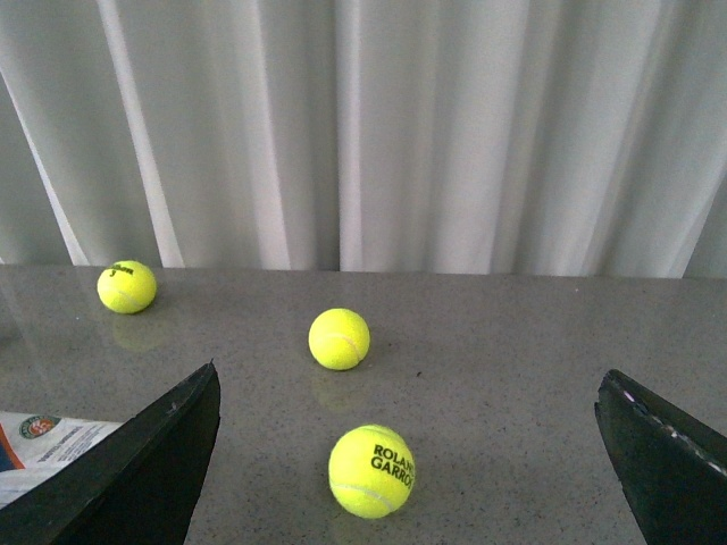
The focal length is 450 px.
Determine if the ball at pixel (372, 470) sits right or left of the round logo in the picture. right
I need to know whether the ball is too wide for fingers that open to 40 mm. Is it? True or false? True
